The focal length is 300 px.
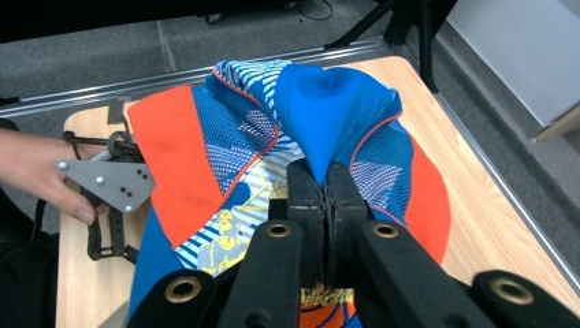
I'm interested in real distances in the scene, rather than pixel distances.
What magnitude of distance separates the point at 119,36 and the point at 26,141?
1412 millimetres

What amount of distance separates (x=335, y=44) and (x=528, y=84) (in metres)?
0.845

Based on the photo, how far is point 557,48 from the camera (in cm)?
110.8

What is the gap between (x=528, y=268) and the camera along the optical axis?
0.386m

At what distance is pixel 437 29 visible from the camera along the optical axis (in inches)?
51.90

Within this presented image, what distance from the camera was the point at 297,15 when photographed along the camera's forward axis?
5.338ft

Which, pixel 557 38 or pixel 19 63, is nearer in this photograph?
pixel 557 38

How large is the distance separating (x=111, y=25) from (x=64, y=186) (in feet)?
4.442

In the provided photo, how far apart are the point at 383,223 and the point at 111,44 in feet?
5.597

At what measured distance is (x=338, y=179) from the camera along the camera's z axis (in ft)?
0.308

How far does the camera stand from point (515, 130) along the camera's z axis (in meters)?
1.298

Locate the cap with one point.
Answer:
(322,123)

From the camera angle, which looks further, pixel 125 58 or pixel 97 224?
pixel 125 58

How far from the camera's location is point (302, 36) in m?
1.546

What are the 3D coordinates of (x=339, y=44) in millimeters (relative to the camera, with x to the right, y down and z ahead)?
(247, -586, 1455)

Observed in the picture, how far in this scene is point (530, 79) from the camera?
4.006 feet

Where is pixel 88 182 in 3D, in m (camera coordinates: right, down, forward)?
(-0.173, 0.016, 0.254)

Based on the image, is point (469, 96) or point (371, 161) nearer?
point (371, 161)
